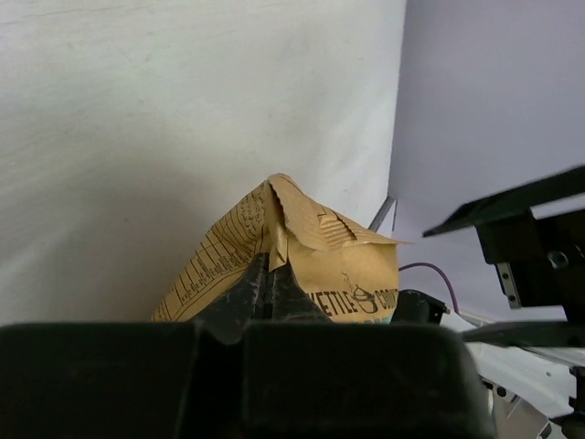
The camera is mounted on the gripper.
Where along the depth axis is pixel (x=20, y=232), counting from the camera?
~13.3 centimeters.
For this photo, is pixel (x=363, y=198) or pixel (x=230, y=319) closer to the camera?
Pixel (x=230, y=319).
From this vantage point, how far off is pixel (x=85, y=302)?
~16.6 centimeters.
